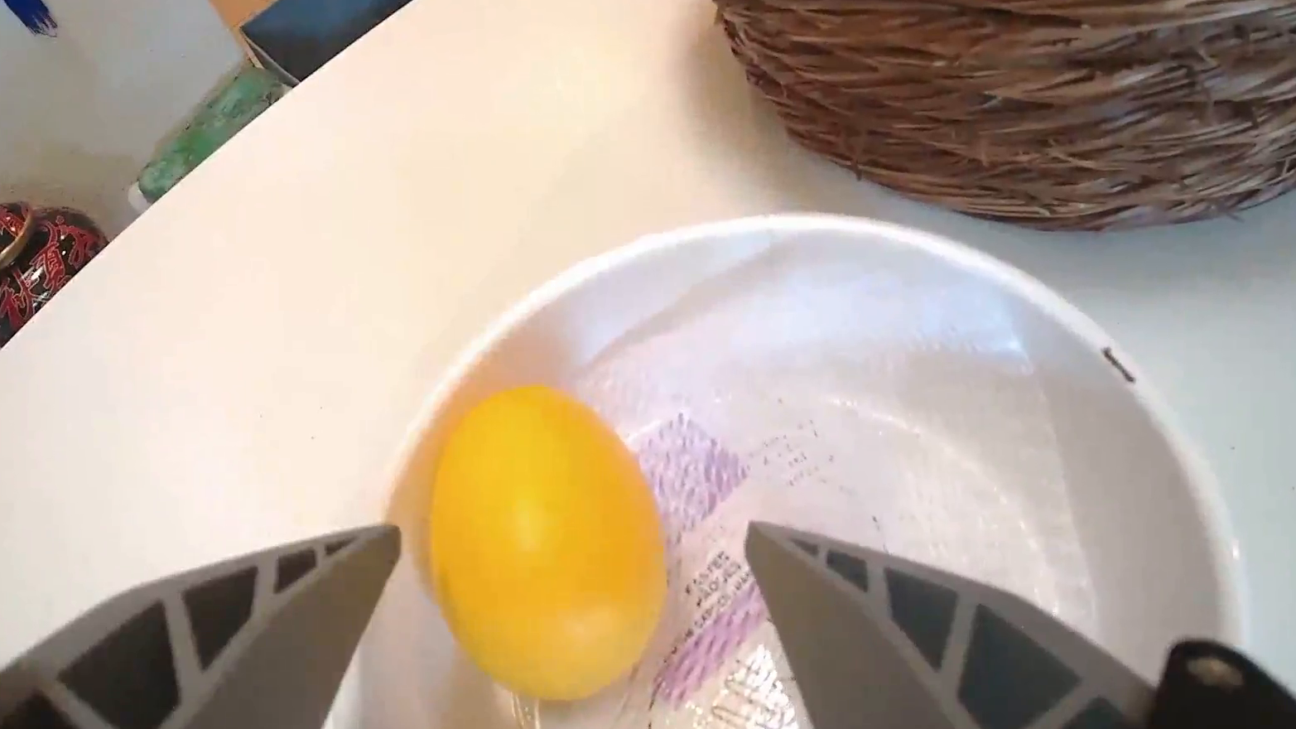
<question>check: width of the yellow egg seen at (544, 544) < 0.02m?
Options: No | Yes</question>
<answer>No</answer>
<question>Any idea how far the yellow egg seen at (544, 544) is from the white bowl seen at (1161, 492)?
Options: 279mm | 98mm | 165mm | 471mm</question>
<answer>98mm</answer>
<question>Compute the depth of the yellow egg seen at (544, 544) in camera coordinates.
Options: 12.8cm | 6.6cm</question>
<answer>12.8cm</answer>
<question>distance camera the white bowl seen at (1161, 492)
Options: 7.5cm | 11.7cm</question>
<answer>11.7cm</answer>
